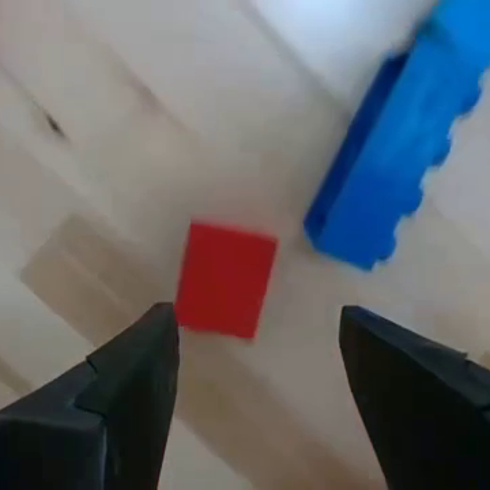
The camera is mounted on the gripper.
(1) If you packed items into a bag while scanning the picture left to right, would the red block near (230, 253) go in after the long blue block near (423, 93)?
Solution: No
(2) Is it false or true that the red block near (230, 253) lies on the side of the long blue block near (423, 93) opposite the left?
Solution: False
